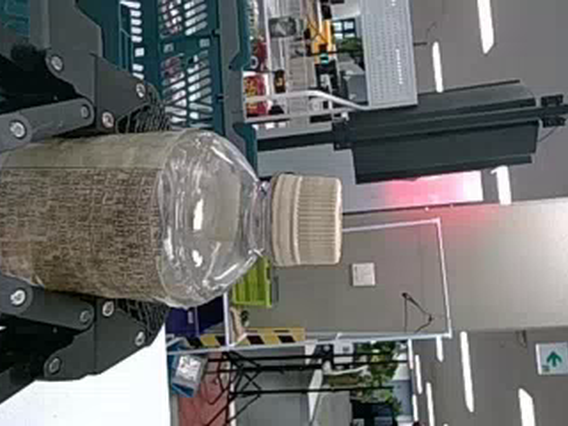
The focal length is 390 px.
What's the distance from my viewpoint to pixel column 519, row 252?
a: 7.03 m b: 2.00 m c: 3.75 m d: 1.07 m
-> b
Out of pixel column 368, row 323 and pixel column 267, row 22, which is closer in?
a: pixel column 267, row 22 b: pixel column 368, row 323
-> a
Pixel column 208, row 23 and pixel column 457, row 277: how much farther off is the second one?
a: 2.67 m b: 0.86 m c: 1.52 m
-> c
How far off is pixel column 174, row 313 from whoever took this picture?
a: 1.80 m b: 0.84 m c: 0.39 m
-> a
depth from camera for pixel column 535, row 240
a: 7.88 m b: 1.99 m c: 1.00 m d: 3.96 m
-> b
